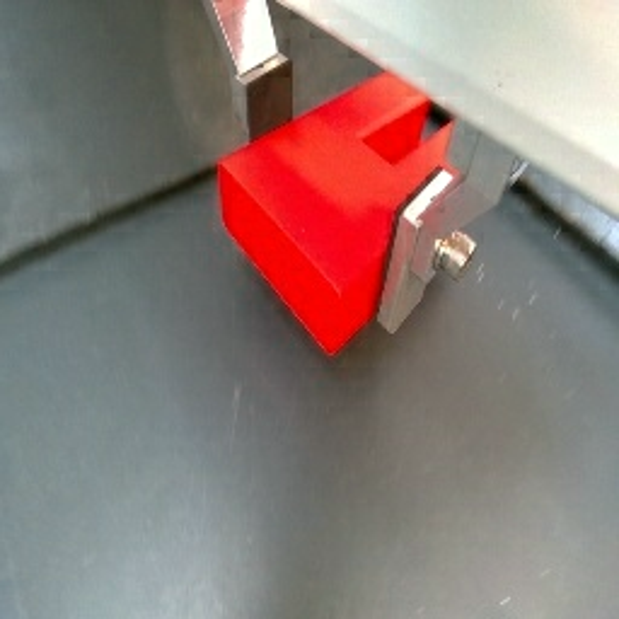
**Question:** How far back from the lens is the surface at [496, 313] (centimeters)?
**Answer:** 16.9 cm.

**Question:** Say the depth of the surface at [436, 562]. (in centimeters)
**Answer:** 11.9 cm.

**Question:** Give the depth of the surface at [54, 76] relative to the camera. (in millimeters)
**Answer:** 155 mm.

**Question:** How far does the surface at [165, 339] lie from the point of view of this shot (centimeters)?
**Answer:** 15.0 cm.

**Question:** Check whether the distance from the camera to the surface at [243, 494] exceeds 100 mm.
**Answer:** Yep.

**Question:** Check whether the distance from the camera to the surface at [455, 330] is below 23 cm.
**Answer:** Yep.

